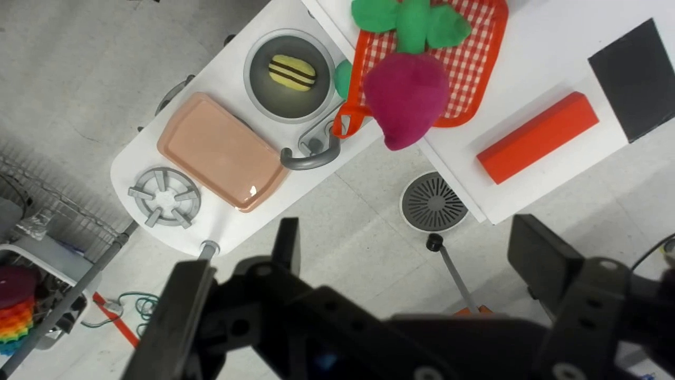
If the pink plush got shoved toward the red block near (568, 117), would it move to the right from the camera's view?
A: yes
B: no
A

If the red block near (568, 117) rolls and bumps the pink plush, does the pink plush get pushed right or left as the camera sees it?
A: right
B: left
B

